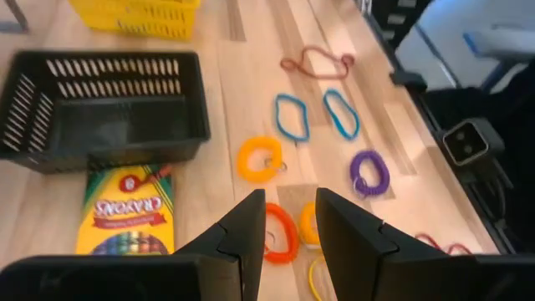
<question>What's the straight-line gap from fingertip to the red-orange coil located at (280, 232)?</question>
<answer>0.153 m.</answer>
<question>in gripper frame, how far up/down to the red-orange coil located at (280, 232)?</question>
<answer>0.100 m down.</answer>
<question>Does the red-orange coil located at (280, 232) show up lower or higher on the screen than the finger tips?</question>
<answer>Lower.</answer>
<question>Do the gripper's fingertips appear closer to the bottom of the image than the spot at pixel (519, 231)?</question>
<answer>No.</answer>
